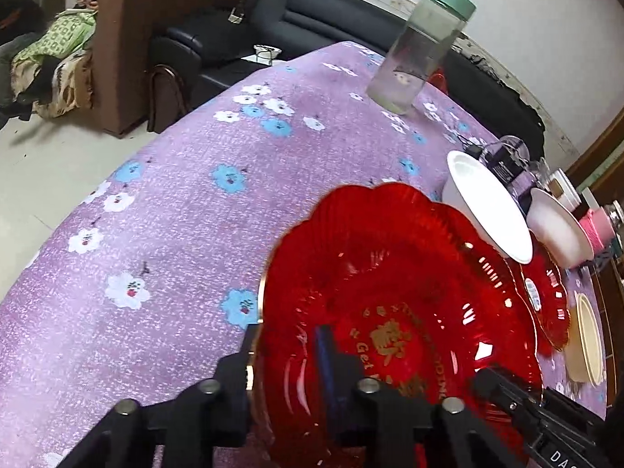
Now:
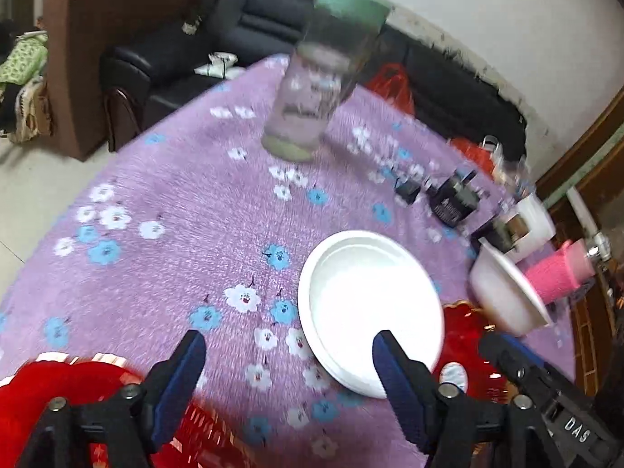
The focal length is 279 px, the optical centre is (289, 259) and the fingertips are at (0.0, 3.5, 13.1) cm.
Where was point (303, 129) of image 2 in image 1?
[408, 86]
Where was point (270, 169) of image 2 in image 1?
[382, 112]
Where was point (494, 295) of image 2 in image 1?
[551, 227]
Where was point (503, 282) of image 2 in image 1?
[557, 215]
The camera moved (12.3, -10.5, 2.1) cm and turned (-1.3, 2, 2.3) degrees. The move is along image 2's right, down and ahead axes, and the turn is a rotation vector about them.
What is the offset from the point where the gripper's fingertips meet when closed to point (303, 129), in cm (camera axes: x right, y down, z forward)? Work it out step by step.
Same point in image 1: (408, 86)
Lens distortion: too large to triangulate
Depth ≈ 27.2 cm
Right of the camera ≈ 1.5 cm
Down from the camera ≈ -13.8 cm
From the fingertips = (right, down, depth) − fingertips = (1.5, -13.8, 27.2) − (0.0, 3.5, 13.1) = (1.5, -17.3, 14.1) cm
Is that point where the fingertips would close? no
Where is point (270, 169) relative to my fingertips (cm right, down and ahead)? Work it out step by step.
Same point in image 1: (382, 112)
Lens distortion: too large to triangulate
Depth ≈ 28.9 cm
Right of the camera ≈ -2.1 cm
Down from the camera ≈ -9.7 cm
From the fingertips = (right, down, depth) − fingertips = (-2.1, -9.7, 28.9) − (0.0, 3.5, 13.1) = (-2.1, -13.2, 15.8) cm
Is that point where the fingertips would close? no
